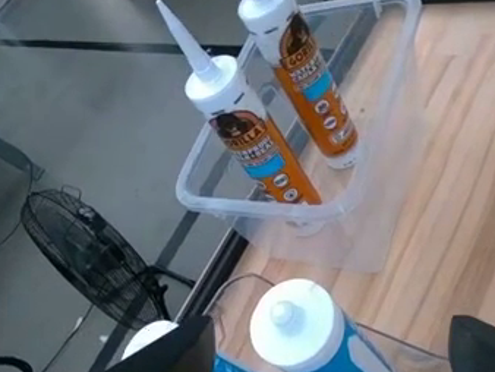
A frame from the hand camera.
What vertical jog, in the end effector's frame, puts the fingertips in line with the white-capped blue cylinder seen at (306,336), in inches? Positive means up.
-2.4
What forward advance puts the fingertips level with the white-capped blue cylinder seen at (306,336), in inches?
4.4
